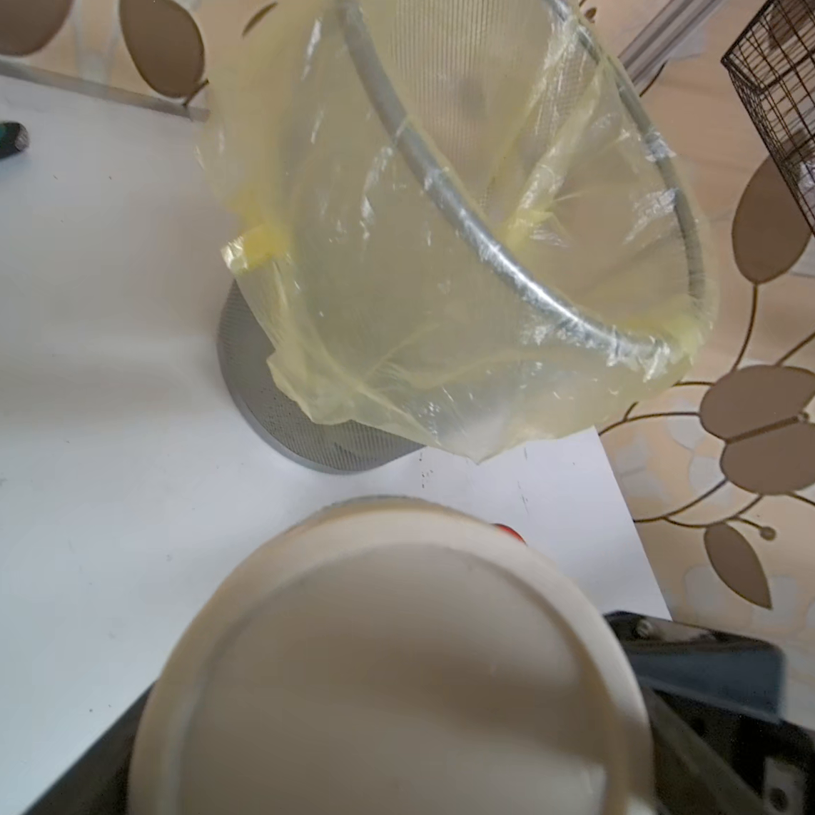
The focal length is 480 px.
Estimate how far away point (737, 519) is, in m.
0.62
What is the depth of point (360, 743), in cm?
7.5
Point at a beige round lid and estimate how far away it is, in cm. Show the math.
Pixel: (395, 700)
Edges: (160, 678), (633, 678)
Apparent size = 633 − 160 = 473 px
Physical size ≈ 7.3 cm
Distance = focal length × physical size / apparent size = 480 × 7.3 / 473 = 7.4 cm
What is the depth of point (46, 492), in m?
0.31
